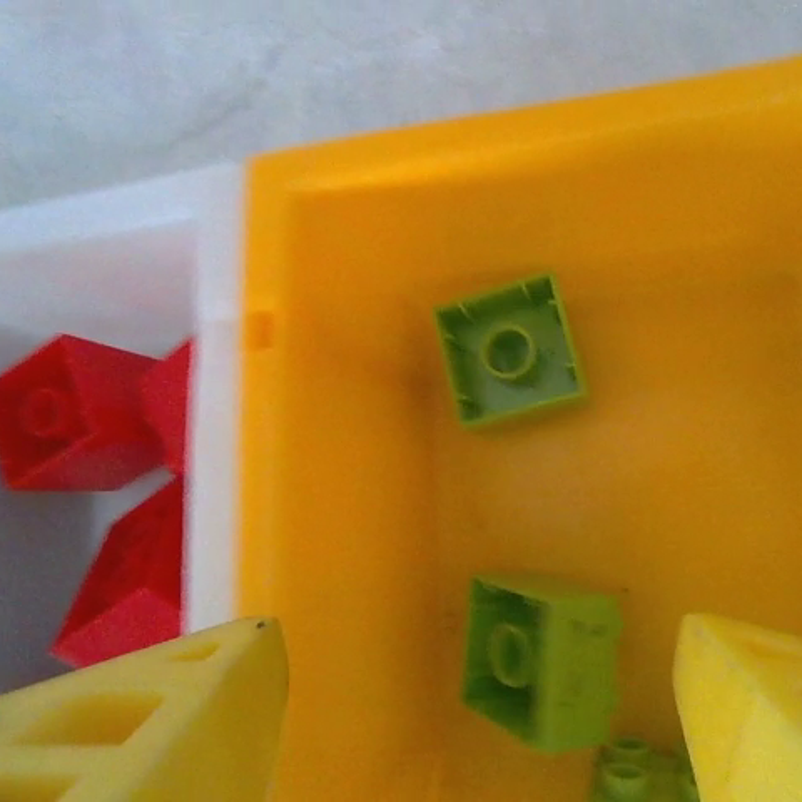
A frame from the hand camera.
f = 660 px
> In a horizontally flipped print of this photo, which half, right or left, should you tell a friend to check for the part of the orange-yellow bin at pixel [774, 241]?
left
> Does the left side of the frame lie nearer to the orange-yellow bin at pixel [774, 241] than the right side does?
no
